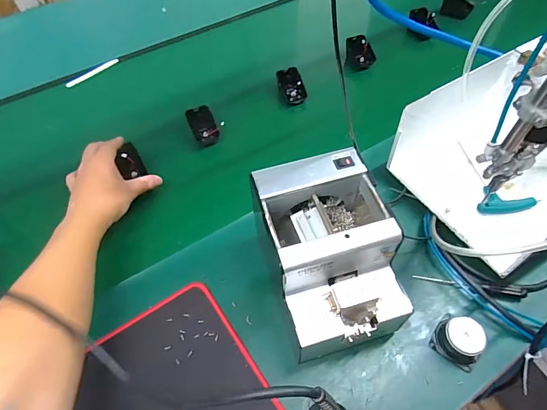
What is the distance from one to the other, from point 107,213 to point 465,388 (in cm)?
47.2

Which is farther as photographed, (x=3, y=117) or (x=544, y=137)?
(x=3, y=117)

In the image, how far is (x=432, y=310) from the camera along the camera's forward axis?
0.466m

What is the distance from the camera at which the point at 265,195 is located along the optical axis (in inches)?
15.39

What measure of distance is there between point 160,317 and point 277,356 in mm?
154

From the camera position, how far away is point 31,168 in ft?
2.399

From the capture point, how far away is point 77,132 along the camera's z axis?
29.99 inches

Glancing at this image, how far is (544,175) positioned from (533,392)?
0.619 meters

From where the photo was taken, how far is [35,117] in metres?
0.735

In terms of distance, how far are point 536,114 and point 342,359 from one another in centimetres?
31.6

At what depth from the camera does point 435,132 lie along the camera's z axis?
19.90 inches

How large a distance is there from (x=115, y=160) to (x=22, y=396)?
319mm

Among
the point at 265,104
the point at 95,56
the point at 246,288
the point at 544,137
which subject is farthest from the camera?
the point at 95,56

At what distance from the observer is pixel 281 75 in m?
0.690

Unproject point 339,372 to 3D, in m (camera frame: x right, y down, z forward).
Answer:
(0.075, 0.192, 0.425)

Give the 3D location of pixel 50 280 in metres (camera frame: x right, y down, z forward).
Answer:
(-0.228, 0.077, 0.379)

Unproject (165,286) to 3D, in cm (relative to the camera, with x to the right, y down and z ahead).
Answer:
(-14.2, 10.7, 49.1)

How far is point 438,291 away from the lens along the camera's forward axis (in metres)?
0.485

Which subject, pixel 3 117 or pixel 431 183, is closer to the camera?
pixel 431 183

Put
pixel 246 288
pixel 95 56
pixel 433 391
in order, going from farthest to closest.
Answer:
pixel 95 56 > pixel 246 288 > pixel 433 391

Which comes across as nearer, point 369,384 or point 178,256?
point 369,384

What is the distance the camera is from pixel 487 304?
0.450m

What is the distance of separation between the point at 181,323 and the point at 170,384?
0.068 m
